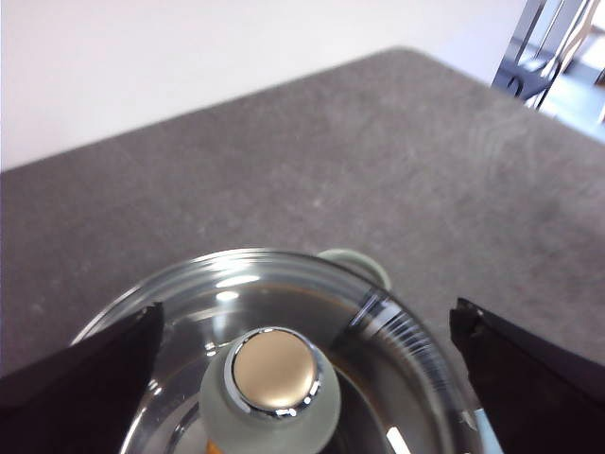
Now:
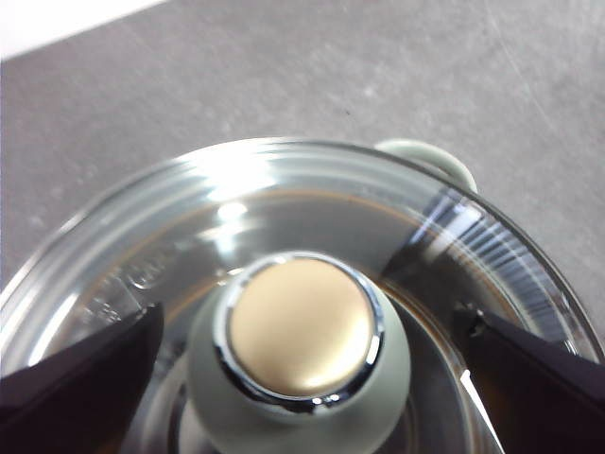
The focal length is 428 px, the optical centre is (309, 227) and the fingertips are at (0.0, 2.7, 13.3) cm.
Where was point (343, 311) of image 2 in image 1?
[299, 363]
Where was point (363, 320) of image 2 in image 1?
[310, 368]
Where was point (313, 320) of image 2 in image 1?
[282, 367]
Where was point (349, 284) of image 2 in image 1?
[304, 347]
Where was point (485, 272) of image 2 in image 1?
[403, 353]
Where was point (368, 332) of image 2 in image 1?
[313, 375]
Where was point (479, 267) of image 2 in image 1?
[399, 349]
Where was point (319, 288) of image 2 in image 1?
[286, 348]
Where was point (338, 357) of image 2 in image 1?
[296, 388]
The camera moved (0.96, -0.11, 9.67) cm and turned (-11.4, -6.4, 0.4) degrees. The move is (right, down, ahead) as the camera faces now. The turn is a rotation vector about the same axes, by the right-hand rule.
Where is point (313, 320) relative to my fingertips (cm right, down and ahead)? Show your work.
Match in image 1: (282, 367)
Lens distortion: small
With the camera's turn undone = (282, 367) rotated by (11.4, 6.4, -0.4) degrees = (331, 277)
Shift in y = 277 − 320 = -43 px
Pixels from centre = 277 − 227 = 50 px
Depth = (focal length × move down − pixels from centre × move ahead) ÷ shift = (428 × (-0.11) − 50 × 9.67) ÷ (-43) = (-47.08 − 483.5) ÷ (-43) = -530.58 ÷ (-43) = 12.3 cm
Right of the camera = (x − centre x) × depth ÷ focal length = (313 − 309) × 12.3 ÷ 428 = 0.1 cm
Down from the camera = (y − centre y) × depth ÷ focal length = (320 − 227) × 12.3 ÷ 428 = 2.7 cm
Offset = (right, down, depth) − fingertips = (0.1, 2.7, 12.3) − (0.0, 2.7, 13.3) = (0.1, 0.0, -1.0) cm
Between the fingers? yes
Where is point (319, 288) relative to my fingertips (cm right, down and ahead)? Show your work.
Match in image 1: (286, 348)
Lens distortion: small
With the camera's turn undone = (286, 348) rotated by (11.4, 6.4, -0.4) degrees = (335, 260)
Shift in y = 260 − 288 = -28 px
Pixels from centre = 260 − 227 = 33 px
Depth = (focal length × move down − pixels from centre × move ahead) ÷ shift = (428 × (-0.11) − 33 × 9.67) ÷ (-28) = (-47.08 − 319.11) ÷ (-28) = -366.19 ÷ (-28) = 13.1 cm
Right of the camera = (x − centre x) × depth ÷ focal length = (319 − 309) × 13.1 ÷ 428 = 0.3 cm
Down from the camera = (y − centre y) × depth ÷ focal length = (288 − 227) × 13.1 ÷ 428 = 1.9 cm
Offset = (right, down, depth) − fingertips = (0.3, 1.9, 13.1) − (0.0, 2.7, 13.3) = (0.3, -0.8, -0.2) cm
Between the fingers? yes
